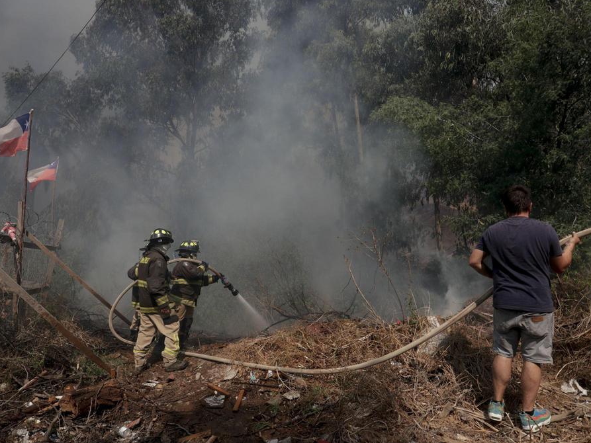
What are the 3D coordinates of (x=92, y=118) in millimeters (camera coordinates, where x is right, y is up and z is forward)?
(-9577, 4862, 21199)

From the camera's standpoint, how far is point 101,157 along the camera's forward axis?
69.7ft

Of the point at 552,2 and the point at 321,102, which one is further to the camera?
the point at 321,102

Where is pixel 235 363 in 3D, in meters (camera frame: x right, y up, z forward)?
(-0.56, -1.32, 4.17)

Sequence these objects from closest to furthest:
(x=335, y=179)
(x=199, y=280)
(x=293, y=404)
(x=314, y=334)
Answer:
1. (x=293, y=404)
2. (x=314, y=334)
3. (x=199, y=280)
4. (x=335, y=179)

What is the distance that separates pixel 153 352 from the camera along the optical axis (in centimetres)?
538

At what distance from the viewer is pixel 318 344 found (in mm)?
4275

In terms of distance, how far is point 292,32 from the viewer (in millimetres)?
17512

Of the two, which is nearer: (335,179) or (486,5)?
(486,5)

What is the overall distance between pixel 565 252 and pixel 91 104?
2201 centimetres

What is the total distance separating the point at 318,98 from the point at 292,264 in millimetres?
6513

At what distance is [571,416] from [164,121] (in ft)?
66.1

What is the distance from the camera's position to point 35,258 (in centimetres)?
874

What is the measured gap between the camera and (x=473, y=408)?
321 cm

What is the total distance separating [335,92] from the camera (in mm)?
16545

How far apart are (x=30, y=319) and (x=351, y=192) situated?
42.6 feet

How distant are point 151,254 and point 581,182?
6522 mm

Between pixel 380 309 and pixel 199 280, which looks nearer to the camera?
pixel 199 280

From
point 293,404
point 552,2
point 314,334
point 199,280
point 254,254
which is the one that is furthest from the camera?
point 254,254

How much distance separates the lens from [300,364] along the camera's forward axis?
13.4ft

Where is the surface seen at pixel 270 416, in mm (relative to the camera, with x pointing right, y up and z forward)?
(-185, -1433, 3314)

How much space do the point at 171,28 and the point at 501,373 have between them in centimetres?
1962

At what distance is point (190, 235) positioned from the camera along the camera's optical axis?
17.7 meters
